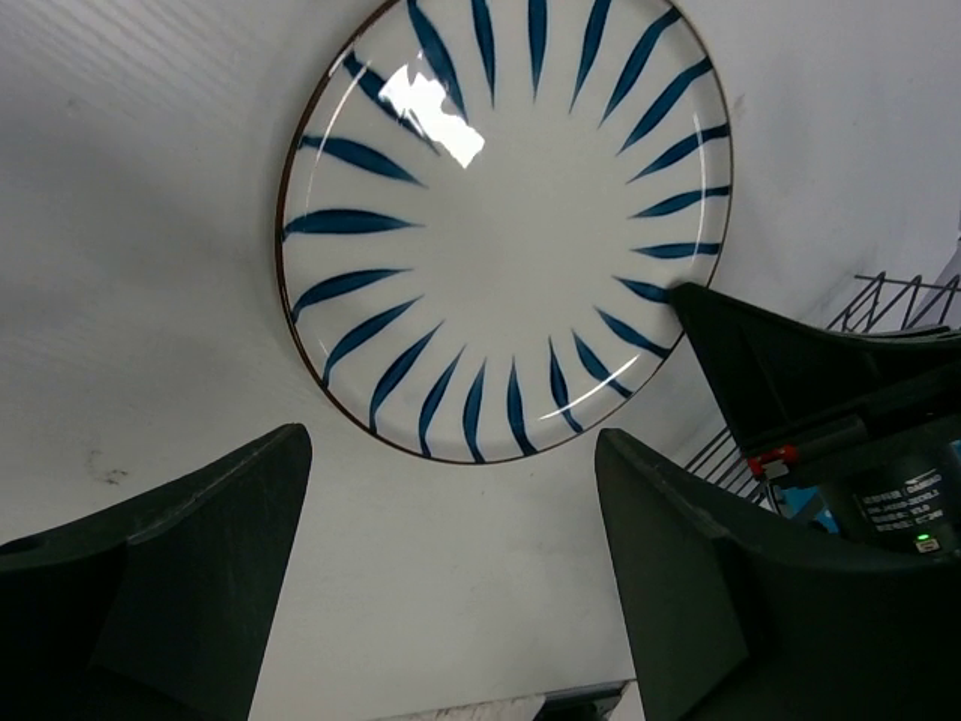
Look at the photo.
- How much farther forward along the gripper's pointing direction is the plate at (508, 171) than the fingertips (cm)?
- Approx. 12.4 cm
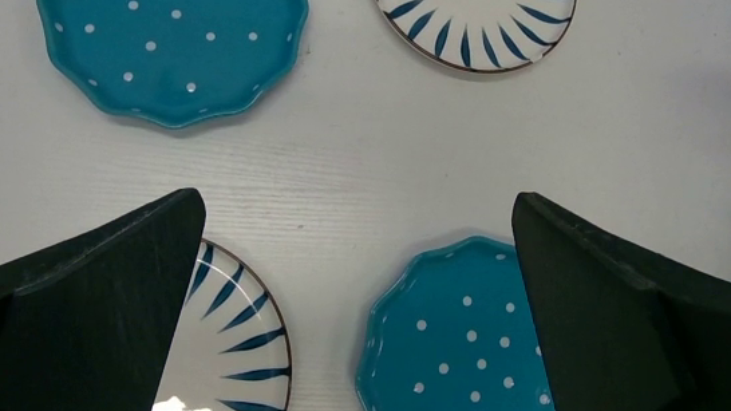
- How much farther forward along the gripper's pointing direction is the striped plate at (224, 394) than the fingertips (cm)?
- Approx. 1.2 cm
